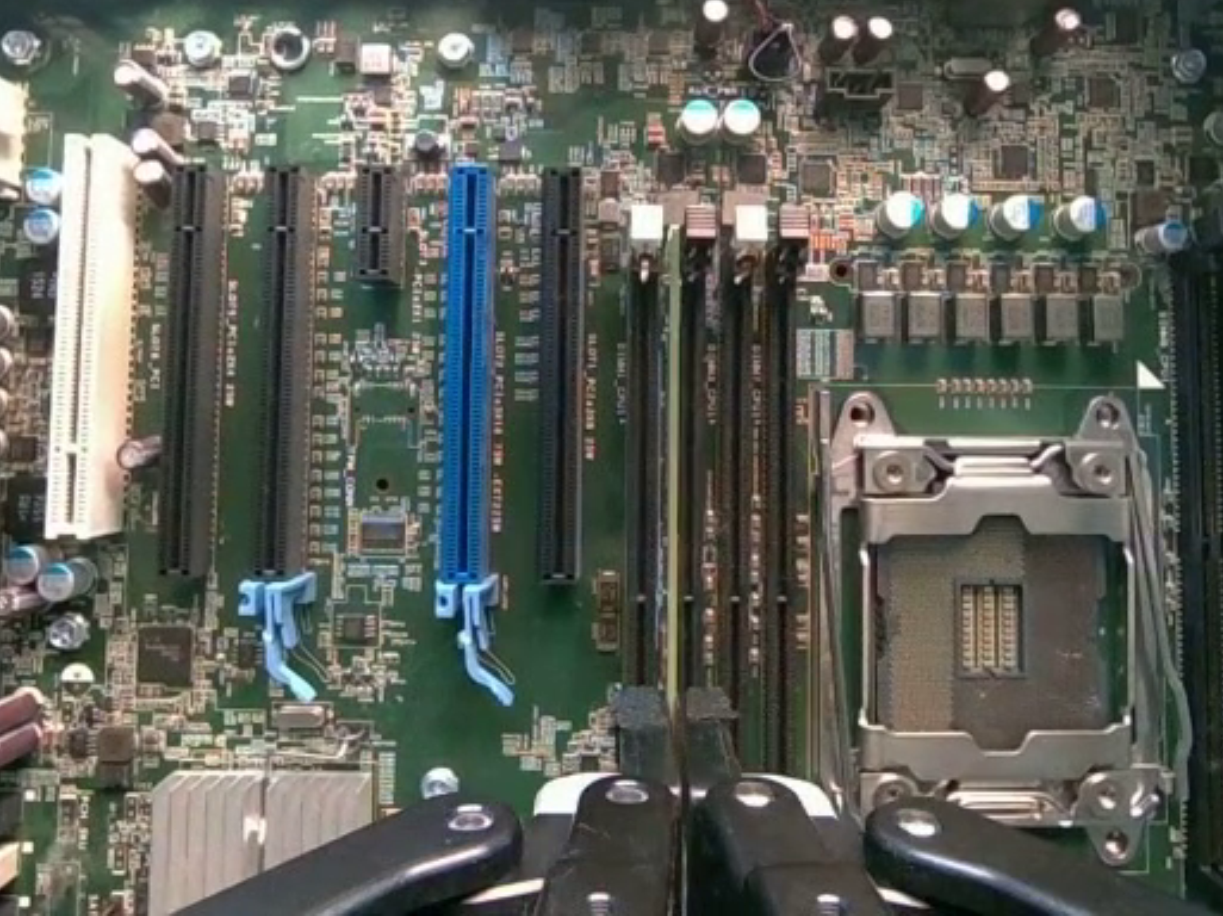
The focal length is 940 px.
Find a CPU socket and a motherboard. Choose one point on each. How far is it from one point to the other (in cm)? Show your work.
CPU socket: at (988, 609), depth ≈ 20.7 cm
Motherboard: at (370, 127), depth ≈ 21.6 cm
Offset across the image ≈ 17.7 cm
Depth offset = 21.6 - 20.7 = 0.9 cm
Distance = √(offset across the image² + depth offset²) = √(17.7² + 0.9²) = 17.7 cm
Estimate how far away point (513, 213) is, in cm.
21.5
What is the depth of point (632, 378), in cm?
21.1
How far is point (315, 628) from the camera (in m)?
0.208
